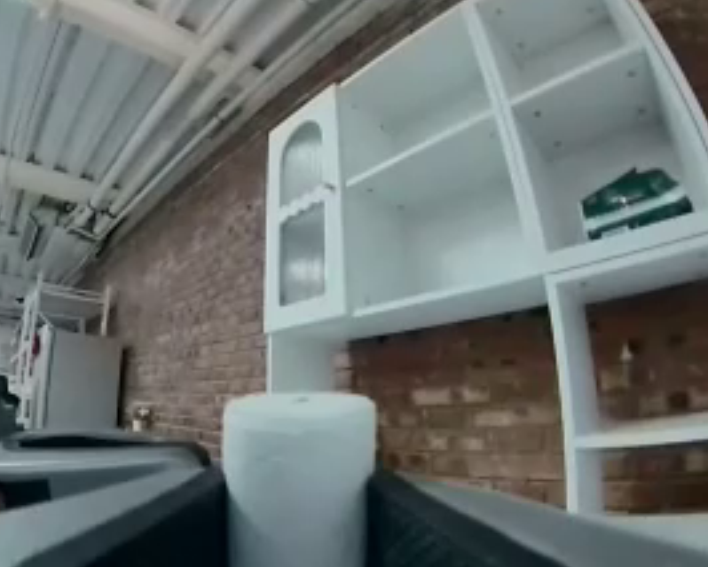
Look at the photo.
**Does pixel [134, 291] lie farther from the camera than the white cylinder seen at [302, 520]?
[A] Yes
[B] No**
A

